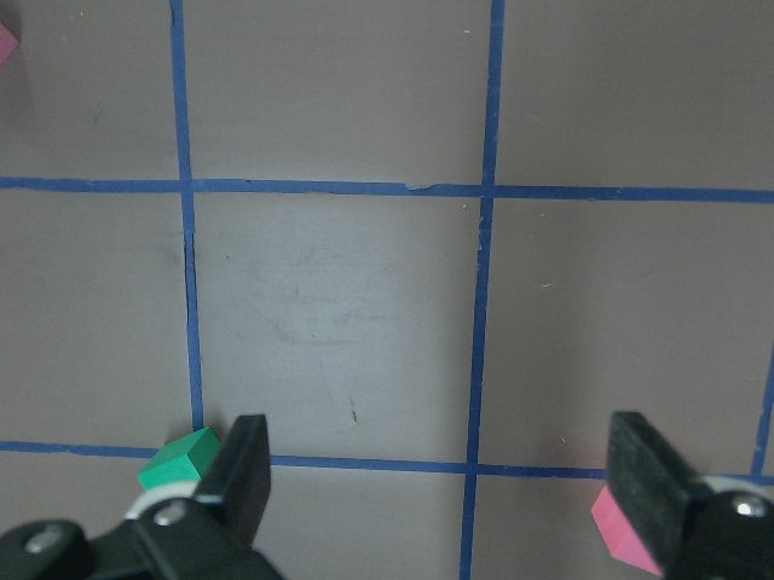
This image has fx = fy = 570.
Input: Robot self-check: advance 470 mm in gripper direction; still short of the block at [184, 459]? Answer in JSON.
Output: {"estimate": false}
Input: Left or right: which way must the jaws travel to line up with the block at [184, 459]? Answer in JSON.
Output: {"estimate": "left"}
